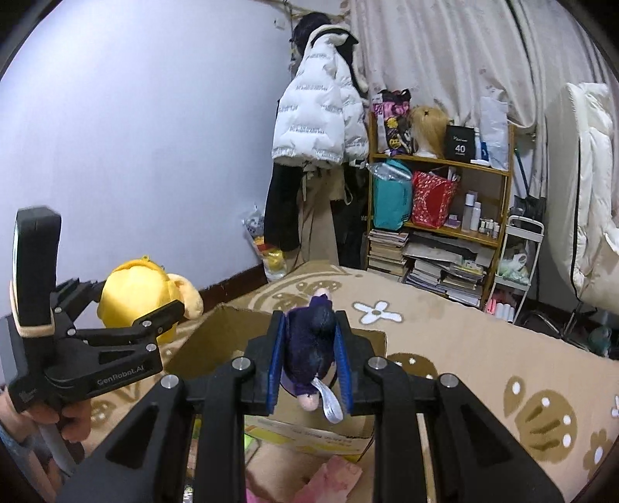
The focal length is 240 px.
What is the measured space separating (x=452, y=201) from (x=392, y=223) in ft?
1.066

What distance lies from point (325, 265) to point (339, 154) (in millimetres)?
473

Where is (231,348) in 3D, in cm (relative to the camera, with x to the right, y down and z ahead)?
(-12.8, 15.2, 36.1)

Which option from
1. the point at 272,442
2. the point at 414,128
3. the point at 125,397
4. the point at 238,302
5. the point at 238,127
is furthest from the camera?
the point at 238,127

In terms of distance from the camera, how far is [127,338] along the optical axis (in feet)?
0.388

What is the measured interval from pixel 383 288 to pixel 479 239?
68.5 centimetres

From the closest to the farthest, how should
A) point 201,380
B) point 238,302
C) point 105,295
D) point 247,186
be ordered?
point 201,380 → point 105,295 → point 238,302 → point 247,186

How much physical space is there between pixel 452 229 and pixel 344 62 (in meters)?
0.978

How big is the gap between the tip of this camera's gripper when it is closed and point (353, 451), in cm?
18.1

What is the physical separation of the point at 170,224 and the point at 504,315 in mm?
1680

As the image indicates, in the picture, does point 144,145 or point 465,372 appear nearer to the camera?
point 465,372

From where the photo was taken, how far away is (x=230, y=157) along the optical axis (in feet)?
3.704

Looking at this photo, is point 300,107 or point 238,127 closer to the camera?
point 300,107

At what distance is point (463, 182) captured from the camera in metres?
0.982

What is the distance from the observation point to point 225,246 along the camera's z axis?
1271 millimetres

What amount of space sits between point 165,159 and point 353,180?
0.970 metres

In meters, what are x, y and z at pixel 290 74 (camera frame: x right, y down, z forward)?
(-0.116, -1.181, 1.214)

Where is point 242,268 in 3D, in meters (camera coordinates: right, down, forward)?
(-0.398, 0.069, 1.398)

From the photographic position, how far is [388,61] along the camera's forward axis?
0.949m

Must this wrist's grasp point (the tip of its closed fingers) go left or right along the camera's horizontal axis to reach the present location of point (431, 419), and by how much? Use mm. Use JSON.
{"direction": "right", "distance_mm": 40}

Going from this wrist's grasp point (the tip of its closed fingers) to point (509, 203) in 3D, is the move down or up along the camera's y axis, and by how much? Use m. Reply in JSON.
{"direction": "up", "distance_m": 0.261}

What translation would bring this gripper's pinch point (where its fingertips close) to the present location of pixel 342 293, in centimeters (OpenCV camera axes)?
(7.9, 5.2, 43.3)

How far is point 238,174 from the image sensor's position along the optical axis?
1192 millimetres

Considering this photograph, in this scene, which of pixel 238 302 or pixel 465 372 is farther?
pixel 238 302

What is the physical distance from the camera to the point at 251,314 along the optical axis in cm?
32.5

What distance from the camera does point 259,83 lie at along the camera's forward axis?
1.092 m

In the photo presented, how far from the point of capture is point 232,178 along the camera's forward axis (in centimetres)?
117.4
